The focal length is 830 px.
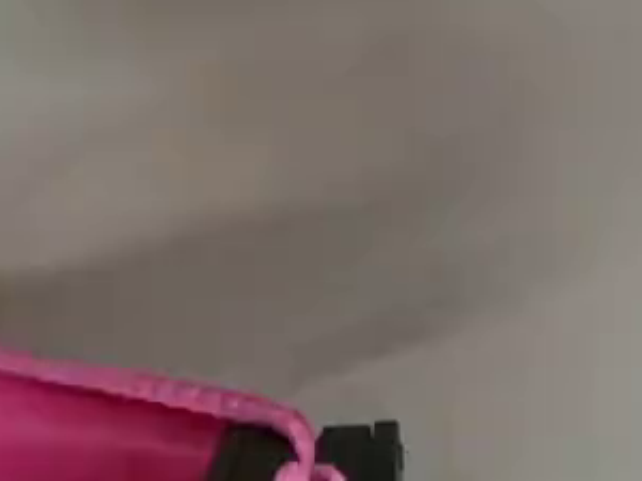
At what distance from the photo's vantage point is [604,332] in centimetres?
29.0

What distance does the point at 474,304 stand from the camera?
274mm

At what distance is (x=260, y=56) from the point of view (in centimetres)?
22.6

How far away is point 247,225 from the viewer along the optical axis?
24.6cm

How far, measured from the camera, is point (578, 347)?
11.44 inches

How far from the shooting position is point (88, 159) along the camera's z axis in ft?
0.75

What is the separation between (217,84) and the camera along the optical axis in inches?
8.92

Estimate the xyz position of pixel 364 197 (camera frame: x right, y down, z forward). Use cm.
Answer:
(1.3, -1.3, 25.0)

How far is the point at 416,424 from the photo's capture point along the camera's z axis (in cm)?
29.0

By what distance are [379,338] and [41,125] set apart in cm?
12.3

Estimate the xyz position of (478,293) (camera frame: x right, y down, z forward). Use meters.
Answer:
(0.052, 0.018, 0.273)

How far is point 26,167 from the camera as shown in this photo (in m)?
0.23

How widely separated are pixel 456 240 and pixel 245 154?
74 mm

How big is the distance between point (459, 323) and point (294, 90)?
0.10 meters

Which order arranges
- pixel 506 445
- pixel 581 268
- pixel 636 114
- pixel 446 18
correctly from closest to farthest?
pixel 446 18 < pixel 636 114 < pixel 581 268 < pixel 506 445

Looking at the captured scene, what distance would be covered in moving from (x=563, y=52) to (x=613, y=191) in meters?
0.05

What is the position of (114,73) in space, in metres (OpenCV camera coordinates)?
(-0.054, -0.044, 0.219)

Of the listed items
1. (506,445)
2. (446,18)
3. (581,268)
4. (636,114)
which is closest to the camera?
(446,18)

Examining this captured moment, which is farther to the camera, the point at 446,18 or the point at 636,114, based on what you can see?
the point at 636,114

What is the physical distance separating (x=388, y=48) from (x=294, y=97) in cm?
3.0

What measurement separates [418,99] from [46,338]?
5.09 inches

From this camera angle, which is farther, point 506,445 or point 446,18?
point 506,445
